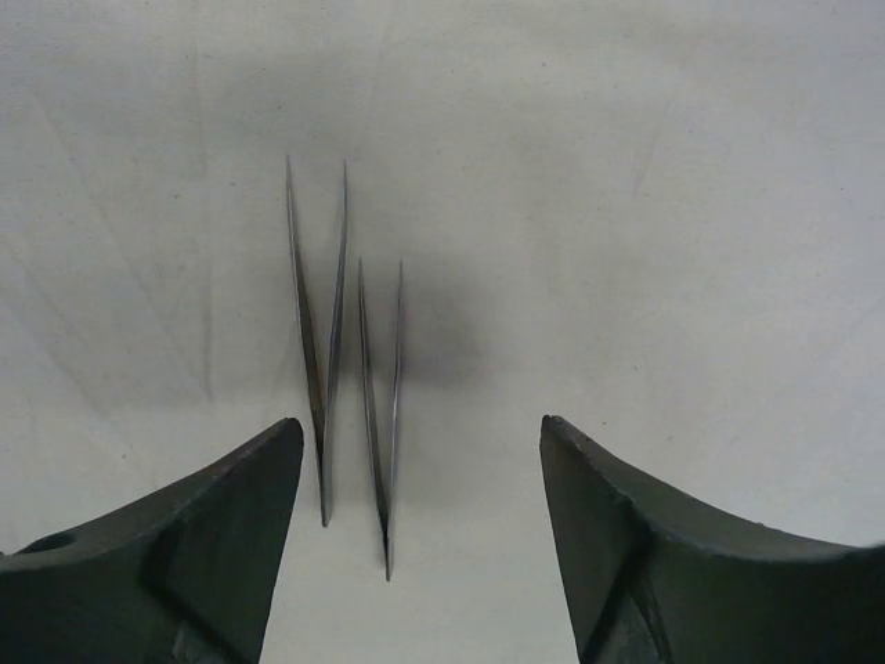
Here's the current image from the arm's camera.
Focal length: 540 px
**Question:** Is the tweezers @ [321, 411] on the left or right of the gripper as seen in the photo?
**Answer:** left

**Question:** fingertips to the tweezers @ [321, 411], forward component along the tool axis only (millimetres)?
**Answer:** 25 mm

